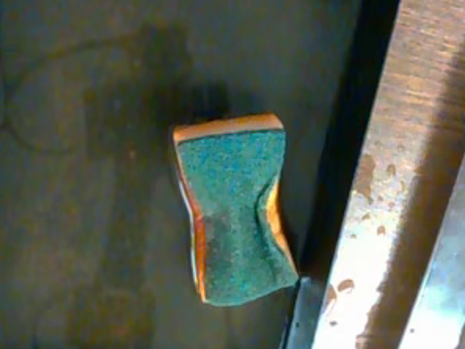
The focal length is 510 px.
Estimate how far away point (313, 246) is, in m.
0.298
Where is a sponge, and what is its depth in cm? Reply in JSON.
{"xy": [236, 209], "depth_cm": 26.0}
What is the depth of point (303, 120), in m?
0.285
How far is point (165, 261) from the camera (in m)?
0.292
